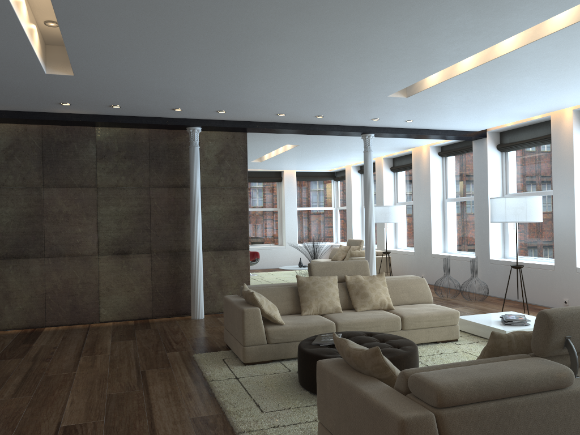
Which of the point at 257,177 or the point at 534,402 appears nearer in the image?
the point at 534,402

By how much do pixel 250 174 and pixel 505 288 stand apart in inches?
342

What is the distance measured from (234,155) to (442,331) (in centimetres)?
422

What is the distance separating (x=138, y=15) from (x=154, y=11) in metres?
0.15

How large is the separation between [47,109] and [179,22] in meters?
3.66

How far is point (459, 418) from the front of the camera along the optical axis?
2266 millimetres

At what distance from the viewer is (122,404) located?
406 centimetres

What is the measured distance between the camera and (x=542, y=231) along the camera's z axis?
27.6 feet

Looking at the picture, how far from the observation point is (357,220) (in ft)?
47.8

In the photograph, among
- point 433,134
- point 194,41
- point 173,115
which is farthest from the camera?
point 433,134

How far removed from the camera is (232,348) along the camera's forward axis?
5426 mm

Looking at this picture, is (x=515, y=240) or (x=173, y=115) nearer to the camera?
(x=173, y=115)

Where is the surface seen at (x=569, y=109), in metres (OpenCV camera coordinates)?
(4.15, -1.61, 7.47)

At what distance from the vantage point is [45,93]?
231 inches

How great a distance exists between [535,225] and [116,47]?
7.23m

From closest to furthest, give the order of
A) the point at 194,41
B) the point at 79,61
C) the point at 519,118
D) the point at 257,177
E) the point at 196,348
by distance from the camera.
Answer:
1. the point at 194,41
2. the point at 79,61
3. the point at 196,348
4. the point at 519,118
5. the point at 257,177

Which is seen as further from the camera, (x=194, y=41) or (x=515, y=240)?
(x=515, y=240)

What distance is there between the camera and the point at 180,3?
3537 millimetres

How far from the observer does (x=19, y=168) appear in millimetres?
7093

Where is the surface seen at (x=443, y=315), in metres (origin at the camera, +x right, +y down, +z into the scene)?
(1.75, 1.12, 5.71)

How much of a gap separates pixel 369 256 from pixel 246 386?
4.56 meters

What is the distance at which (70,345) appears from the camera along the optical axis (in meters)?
6.06

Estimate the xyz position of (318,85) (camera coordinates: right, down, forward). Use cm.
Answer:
(32, -151, 575)
